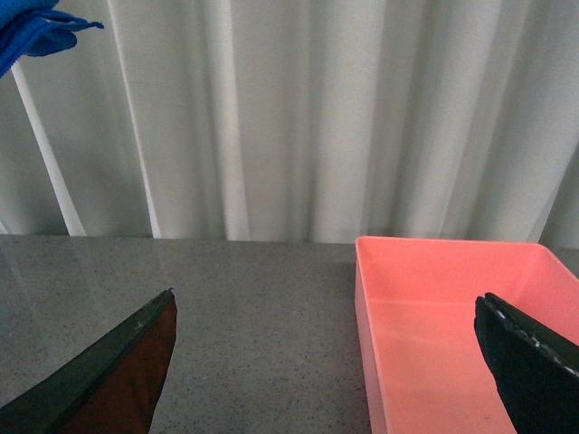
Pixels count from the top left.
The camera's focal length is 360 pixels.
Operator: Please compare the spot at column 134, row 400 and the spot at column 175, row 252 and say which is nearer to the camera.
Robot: the spot at column 134, row 400
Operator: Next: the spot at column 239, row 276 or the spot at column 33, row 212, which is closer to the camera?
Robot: the spot at column 239, row 276
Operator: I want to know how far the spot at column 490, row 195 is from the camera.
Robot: around 64.7 cm
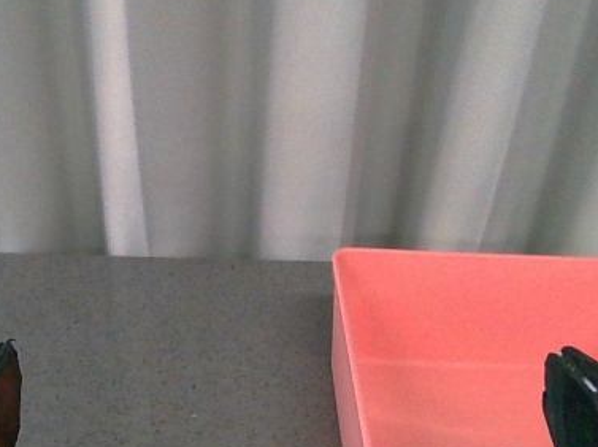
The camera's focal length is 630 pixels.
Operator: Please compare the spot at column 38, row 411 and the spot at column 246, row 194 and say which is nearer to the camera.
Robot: the spot at column 38, row 411
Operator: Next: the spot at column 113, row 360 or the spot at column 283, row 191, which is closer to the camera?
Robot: the spot at column 113, row 360
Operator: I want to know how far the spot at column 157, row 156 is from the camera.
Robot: around 59.6 cm
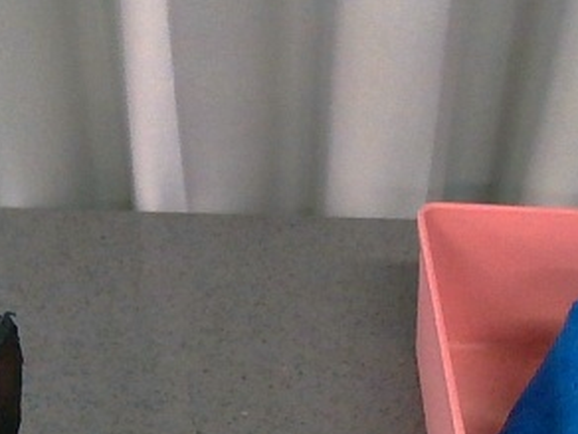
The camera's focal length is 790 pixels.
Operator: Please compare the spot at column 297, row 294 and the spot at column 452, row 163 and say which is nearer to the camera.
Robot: the spot at column 297, row 294
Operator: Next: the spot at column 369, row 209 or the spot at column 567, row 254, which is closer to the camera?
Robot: the spot at column 567, row 254
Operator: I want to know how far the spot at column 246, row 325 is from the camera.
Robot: around 54.9 cm
